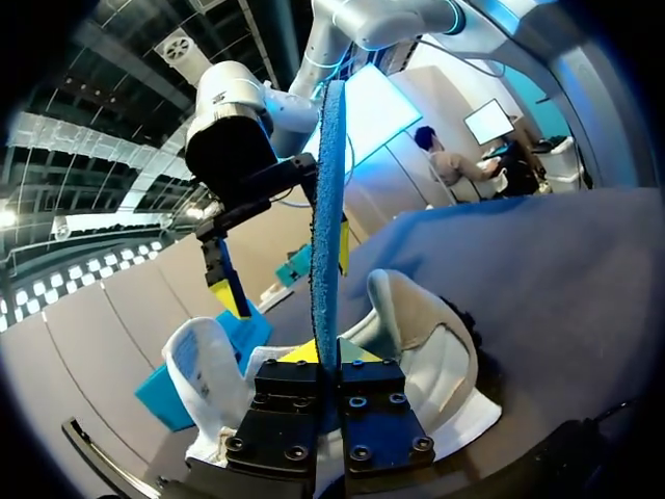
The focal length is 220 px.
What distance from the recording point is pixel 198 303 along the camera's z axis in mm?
2117

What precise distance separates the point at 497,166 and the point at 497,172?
4.9cm

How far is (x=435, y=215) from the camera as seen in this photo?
0.568 meters

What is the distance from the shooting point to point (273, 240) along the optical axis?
2432 millimetres

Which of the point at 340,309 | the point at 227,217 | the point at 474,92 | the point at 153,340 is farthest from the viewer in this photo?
the point at 474,92

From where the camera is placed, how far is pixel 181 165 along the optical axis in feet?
17.429

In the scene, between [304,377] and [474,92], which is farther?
[474,92]

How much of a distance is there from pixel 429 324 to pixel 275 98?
0.358m

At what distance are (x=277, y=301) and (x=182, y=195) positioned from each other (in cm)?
716.5

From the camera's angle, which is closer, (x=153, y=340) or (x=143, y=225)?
(x=153, y=340)

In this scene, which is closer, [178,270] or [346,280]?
[346,280]

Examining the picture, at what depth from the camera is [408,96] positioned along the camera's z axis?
185.2cm

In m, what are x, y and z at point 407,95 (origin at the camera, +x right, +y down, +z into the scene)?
(0.852, -1.765, 1.850)

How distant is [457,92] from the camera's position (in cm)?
181.0

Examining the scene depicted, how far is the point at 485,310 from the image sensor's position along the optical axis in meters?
0.176

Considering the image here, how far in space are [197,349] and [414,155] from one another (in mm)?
2200

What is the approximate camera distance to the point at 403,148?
185.4cm

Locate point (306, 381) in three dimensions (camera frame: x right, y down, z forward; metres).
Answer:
(-0.009, 0.046, 0.071)

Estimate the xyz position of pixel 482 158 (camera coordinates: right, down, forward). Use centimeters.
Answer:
(167.4, -106.1, 182.7)

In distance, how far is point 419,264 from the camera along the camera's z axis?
1.258ft

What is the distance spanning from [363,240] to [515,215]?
2048 mm

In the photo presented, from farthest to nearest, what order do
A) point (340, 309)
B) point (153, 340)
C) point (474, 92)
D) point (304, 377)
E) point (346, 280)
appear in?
point (474, 92)
point (153, 340)
point (346, 280)
point (340, 309)
point (304, 377)

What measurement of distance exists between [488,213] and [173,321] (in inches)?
99.78
